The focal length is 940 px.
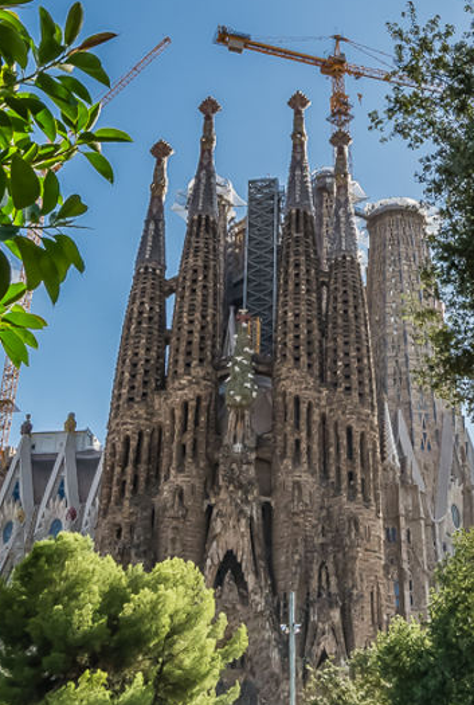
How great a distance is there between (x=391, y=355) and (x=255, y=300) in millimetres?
14617

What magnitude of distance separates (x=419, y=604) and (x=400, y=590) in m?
1.24

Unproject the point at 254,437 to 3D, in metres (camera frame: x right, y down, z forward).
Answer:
(0.89, 4.00, 44.74)

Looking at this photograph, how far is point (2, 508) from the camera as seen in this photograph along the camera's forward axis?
2593 inches

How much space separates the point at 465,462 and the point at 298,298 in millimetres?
25510

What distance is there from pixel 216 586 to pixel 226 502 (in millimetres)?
3693

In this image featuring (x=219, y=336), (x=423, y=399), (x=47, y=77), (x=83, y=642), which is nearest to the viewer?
(x=47, y=77)

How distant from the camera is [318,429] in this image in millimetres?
44220

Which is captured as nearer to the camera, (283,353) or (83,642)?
(83,642)

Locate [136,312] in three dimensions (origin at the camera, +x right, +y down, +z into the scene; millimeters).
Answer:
(-5066, -2075, 49007)

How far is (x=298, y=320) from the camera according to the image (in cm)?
4654

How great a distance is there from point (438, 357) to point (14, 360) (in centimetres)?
738

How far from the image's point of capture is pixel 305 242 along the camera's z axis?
48923 millimetres

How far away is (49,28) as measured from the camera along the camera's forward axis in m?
2.61

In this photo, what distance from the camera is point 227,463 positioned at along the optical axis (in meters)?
42.6

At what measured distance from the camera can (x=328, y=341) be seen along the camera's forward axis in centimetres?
4755

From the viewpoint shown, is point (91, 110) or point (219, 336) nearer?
point (91, 110)

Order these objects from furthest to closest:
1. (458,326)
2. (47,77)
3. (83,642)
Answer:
(83,642) > (458,326) > (47,77)

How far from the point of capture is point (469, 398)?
9336 millimetres

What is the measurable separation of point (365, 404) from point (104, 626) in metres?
27.5

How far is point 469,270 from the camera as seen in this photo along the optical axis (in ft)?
29.0

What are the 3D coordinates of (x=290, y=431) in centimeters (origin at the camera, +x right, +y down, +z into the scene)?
(254, 367, 4364)

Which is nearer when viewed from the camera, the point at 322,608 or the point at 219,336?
the point at 322,608
